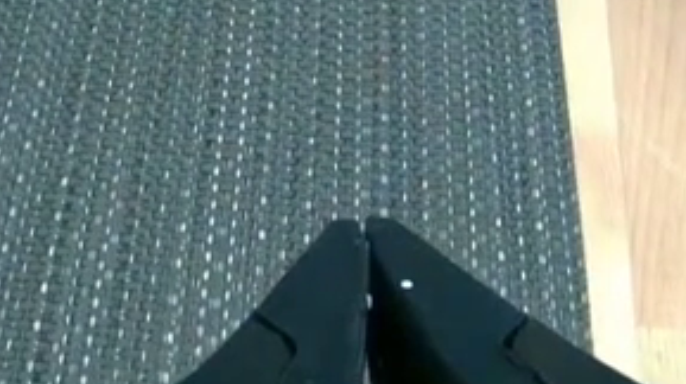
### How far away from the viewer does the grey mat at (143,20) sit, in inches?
10.0 in

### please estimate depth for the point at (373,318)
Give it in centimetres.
9.1 cm

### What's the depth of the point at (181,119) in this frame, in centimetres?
24.6 cm

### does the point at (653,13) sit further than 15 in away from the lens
No

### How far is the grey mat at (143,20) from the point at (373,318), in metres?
0.193 m

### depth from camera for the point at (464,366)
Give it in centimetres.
6.8 cm

